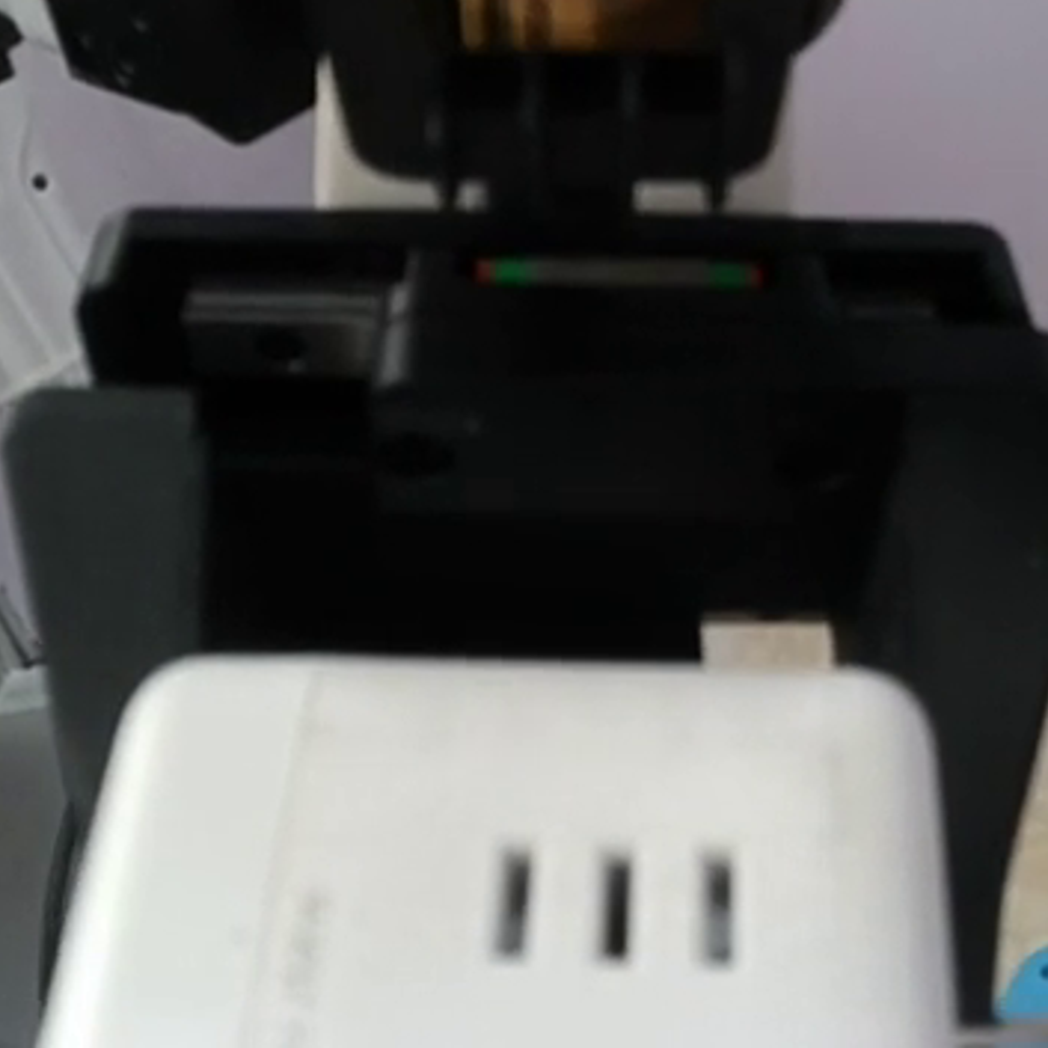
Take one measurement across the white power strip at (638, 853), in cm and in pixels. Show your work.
Actual size: about 5.7 cm
Edge pixels: (87, 853), (939, 853)
Apparent size = 939 - 87 = 852 px
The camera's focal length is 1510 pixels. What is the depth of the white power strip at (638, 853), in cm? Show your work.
Distance from the camera = focal length * actual size / apparent size = 1510 * 5.7 / 852 = 10.1 cm
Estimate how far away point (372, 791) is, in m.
0.098
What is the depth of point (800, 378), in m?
0.141
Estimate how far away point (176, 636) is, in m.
0.127
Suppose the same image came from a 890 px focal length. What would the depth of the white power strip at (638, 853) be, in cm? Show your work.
Distance from the camera = focal length * actual size / apparent size = 890 * 5.7 / 852 = 6.0 cm
